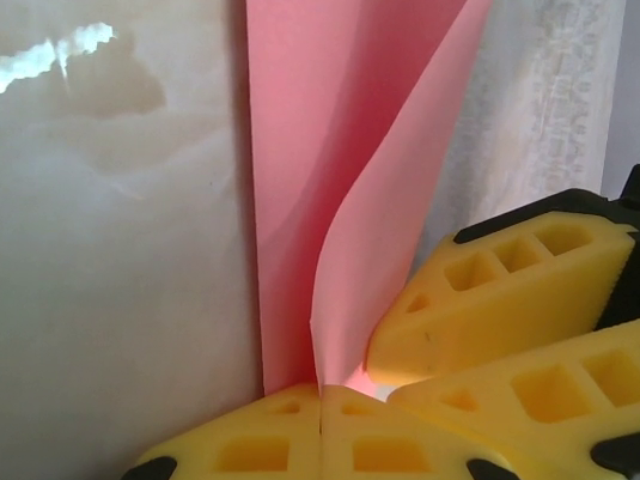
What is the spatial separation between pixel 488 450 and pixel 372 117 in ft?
0.214

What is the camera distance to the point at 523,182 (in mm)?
235

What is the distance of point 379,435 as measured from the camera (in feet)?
0.232

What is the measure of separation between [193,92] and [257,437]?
0.167 feet

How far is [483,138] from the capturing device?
6.77 inches

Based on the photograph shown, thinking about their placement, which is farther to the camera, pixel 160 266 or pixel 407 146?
pixel 407 146

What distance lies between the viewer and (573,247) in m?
0.098

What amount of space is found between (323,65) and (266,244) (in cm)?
3.4

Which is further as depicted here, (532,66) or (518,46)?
(532,66)

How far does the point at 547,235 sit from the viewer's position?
0.332 ft

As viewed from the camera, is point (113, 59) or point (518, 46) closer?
point (113, 59)

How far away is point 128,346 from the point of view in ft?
0.208

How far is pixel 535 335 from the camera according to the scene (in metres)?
0.094

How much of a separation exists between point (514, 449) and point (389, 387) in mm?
39

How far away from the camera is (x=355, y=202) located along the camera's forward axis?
91 mm

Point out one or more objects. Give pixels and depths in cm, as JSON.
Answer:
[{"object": "paper", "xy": [337, 125], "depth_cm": 9.0}]

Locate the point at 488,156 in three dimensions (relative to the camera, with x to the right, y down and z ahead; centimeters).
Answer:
(6.5, -3.2, 18.0)

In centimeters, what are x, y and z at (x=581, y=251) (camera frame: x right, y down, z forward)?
(5.1, 0.2, 9.0)
